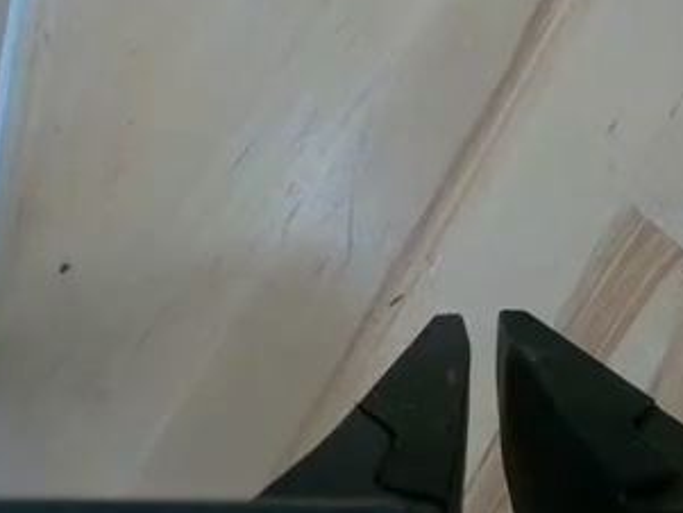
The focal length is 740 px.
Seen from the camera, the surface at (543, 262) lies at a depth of 227 mm.
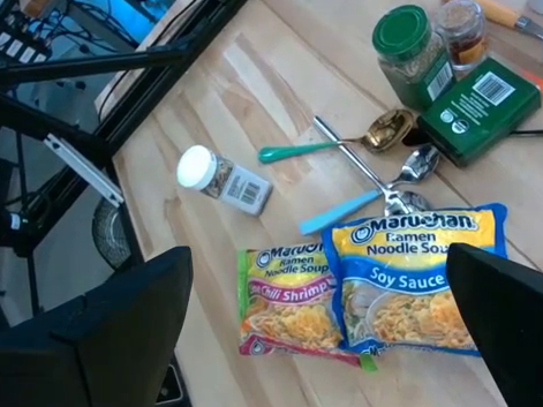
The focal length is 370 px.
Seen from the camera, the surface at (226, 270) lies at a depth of 455 mm.
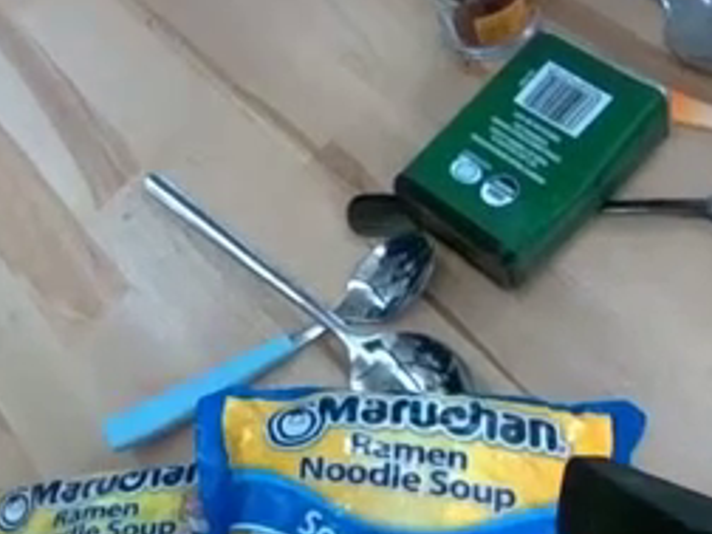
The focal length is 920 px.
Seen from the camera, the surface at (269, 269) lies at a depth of 399 mm.
